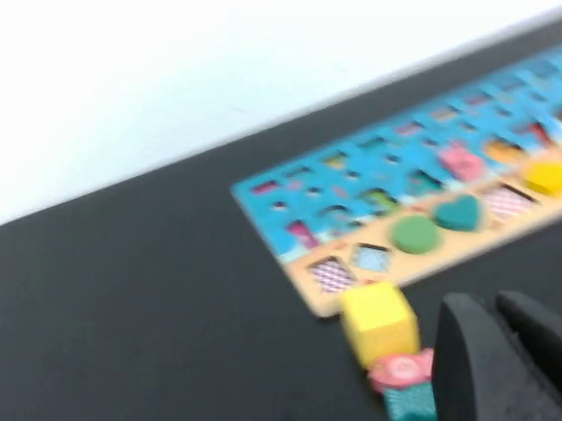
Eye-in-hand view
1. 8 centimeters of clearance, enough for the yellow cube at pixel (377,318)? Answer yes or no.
yes
